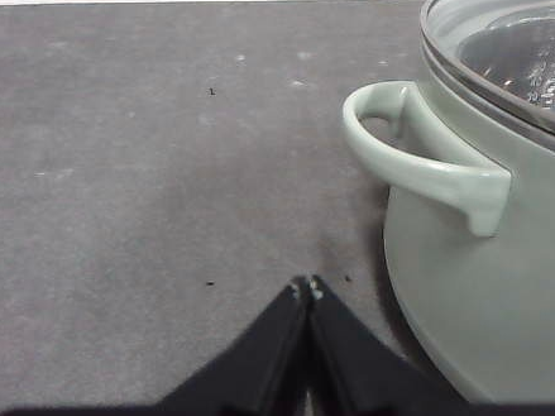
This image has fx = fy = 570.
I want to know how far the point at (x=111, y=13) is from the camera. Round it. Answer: Roughly 27 inches
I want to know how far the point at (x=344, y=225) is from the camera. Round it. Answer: Roughly 14 inches
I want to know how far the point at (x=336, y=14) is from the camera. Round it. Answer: Roughly 27 inches
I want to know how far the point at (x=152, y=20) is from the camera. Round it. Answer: Roughly 26 inches
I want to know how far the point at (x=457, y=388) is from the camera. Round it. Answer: Roughly 9 inches
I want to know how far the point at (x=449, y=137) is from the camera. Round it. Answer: Roughly 8 inches
